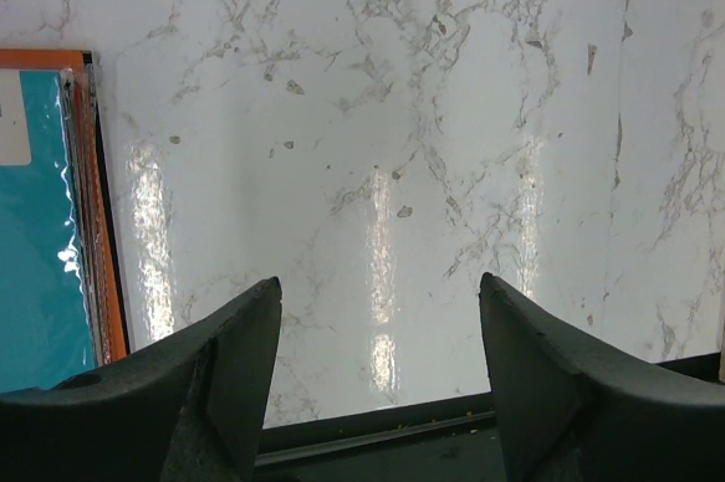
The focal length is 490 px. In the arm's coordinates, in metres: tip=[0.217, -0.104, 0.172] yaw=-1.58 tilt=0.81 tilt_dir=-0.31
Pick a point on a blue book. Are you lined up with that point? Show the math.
Blue book: at (34, 312)
Spot straight below the gripper: (304, 230)
Offset right in the picture: about -0.136 m
Offset up in the picture: about -0.030 m
Picture right, in the arm's axes = (cos(yaw), sin(yaw)) = (cos(-1.58), sin(-1.58)) = (-0.009, -1.000)
Picture up, in the arm's axes = (-sin(yaw), cos(yaw)) = (1.000, -0.009)
Move = offset right * picture right + offset up * picture up = -0.136 * (-0.009, -1.000) + (-0.030) * (1.000, -0.009) = (-0.029, 0.136) m
Target = tip + move = (0.217, -0.104) + (-0.029, 0.136) = (0.188, 0.032) m
Length of the move = sqrt((-0.029)^2 + 0.136^2) = 0.139 m
Lined up (within 0.02 m)? 0.139 >= 0.02, so no
